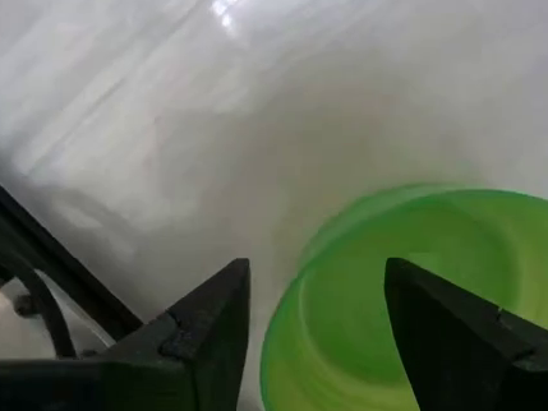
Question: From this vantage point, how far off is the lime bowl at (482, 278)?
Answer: It's 6.6 in away.

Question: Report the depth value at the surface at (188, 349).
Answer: It's 2.4 in away.

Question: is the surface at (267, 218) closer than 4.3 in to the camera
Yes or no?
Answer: no

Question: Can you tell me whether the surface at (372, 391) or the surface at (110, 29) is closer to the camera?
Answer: The surface at (110, 29), it seems.

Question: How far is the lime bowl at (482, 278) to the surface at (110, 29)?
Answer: They're about 6.7 in apart.

